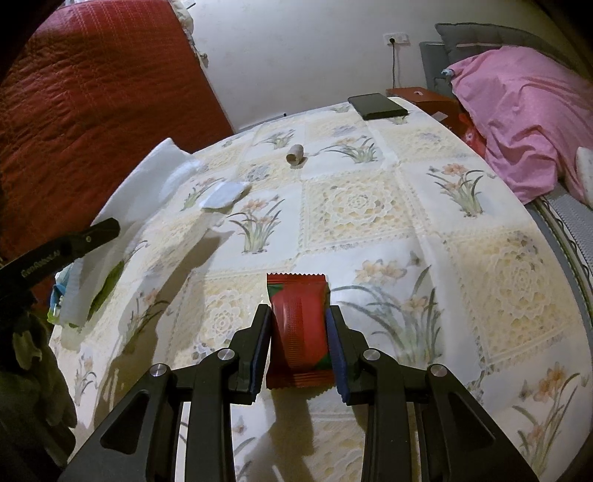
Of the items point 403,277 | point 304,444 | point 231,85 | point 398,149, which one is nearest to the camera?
point 304,444

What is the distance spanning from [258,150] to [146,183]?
210 mm

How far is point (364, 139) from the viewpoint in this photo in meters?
0.262

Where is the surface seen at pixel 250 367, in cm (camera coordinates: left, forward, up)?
(1.6, 7.1, -4.0)

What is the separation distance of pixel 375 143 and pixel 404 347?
0.774ft

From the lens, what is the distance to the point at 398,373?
0.208 ft

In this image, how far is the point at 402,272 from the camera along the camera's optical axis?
134mm

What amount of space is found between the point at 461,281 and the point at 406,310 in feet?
0.140

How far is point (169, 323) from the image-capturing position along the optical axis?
16.8cm

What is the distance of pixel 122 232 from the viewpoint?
0.161 m

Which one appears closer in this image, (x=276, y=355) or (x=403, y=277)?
(x=276, y=355)

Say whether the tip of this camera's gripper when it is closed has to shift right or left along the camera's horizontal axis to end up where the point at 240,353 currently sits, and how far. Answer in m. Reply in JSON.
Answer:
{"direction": "left", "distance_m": 0.023}

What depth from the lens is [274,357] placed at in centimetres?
10.4

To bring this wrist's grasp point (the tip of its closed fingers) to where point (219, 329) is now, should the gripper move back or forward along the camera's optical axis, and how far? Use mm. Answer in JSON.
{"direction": "forward", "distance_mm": 22}

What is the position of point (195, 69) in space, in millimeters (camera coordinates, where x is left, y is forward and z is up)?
(732, 1135, 1313)

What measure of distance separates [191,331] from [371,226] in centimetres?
16.1

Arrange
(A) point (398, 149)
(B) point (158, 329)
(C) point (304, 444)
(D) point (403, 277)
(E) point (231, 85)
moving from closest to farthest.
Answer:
1. (C) point (304, 444)
2. (D) point (403, 277)
3. (B) point (158, 329)
4. (A) point (398, 149)
5. (E) point (231, 85)

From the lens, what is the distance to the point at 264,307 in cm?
11.3

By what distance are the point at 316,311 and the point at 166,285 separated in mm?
164

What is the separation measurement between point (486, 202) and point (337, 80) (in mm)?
1613

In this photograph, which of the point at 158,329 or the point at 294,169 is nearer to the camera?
the point at 158,329

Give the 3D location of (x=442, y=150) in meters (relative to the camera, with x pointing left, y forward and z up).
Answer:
(-0.165, 0.201, 0.115)

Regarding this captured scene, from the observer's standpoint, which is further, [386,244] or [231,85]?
[231,85]

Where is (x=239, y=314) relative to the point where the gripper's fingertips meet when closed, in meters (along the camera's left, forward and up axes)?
(0.042, 0.025, -0.008)

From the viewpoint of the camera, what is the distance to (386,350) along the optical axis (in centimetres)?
10.8

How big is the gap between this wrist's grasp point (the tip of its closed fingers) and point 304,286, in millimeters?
17

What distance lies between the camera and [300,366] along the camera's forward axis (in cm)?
10.1
